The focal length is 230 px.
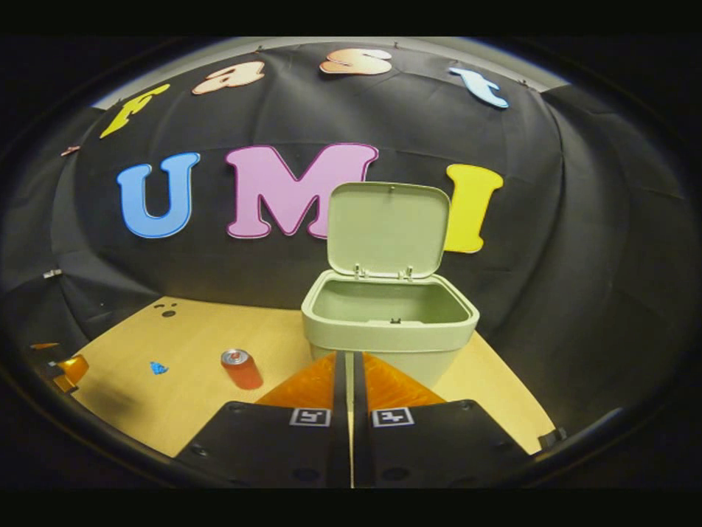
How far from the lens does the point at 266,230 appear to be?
541 mm

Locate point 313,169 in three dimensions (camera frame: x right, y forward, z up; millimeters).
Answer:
(-86, 468, 249)

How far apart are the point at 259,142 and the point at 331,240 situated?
35.5cm

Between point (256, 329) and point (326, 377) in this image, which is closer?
point (326, 377)

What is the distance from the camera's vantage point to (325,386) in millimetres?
92

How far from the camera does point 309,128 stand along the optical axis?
16.37 inches

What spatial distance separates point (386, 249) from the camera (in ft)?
1.215

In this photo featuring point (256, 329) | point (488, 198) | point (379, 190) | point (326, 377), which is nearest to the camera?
point (326, 377)

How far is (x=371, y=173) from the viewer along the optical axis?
477mm

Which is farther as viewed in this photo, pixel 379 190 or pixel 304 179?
pixel 304 179

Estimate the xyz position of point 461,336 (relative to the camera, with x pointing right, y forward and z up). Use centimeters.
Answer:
(12.6, 21.8, -9.2)

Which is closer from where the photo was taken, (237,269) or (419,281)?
(419,281)

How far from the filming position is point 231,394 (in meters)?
0.322

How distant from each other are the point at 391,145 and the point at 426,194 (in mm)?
222

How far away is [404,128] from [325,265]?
0.459m

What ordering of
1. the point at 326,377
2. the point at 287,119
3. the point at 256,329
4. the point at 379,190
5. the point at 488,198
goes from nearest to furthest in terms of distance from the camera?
the point at 326,377, the point at 379,190, the point at 287,119, the point at 488,198, the point at 256,329

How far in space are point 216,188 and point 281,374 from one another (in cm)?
55.2

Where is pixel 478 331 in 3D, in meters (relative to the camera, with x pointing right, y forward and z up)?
(0.476, 0.690, -0.273)

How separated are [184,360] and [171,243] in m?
0.419

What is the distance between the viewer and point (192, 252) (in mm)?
565

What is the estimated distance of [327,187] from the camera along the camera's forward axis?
0.491 metres

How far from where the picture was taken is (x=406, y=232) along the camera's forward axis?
0.357 m

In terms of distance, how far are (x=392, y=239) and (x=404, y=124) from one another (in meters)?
0.346
